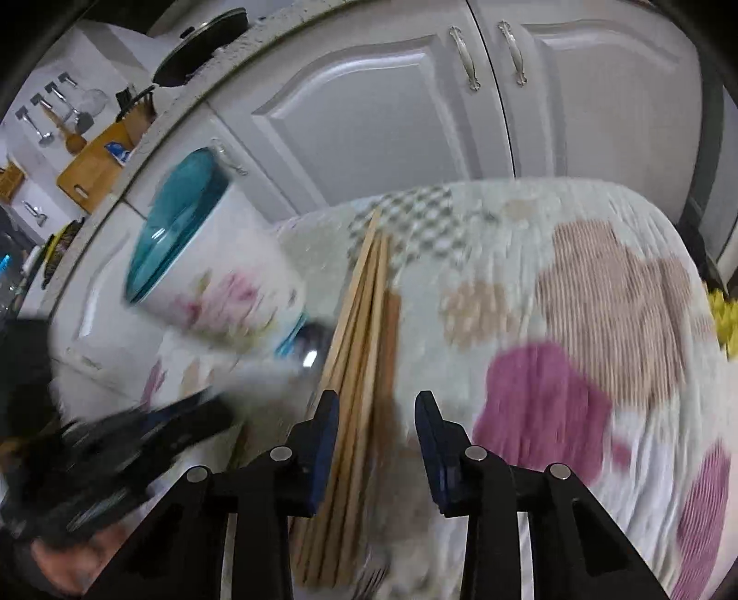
Need to know the nearer one: pixel (321, 371) or pixel (386, 209).
Answer: Pixel (321, 371).
Need to know the nearer one: pixel (340, 268) or pixel (465, 344).
Answer: Pixel (465, 344).
Need to know the nearer one: pixel (573, 212) or pixel (549, 425).
Answer: Pixel (549, 425).
Checking: how far is pixel (575, 351) from my camera right now in meters? A rough figure will do.
Answer: About 0.12 m.
how far is it pixel (321, 371) to pixel (386, 209)
In meters, please. A rough figure will do.
Answer: About 0.15 m.
Distance between pixel (573, 212) and pixel (549, 425) please
In meters, please. A rough figure will do.
Answer: About 0.15 m.
Roughly how far is pixel (575, 351) from pixel (465, 344) in the actual scene in meters? A rough figure will do.
Answer: About 0.06 m.
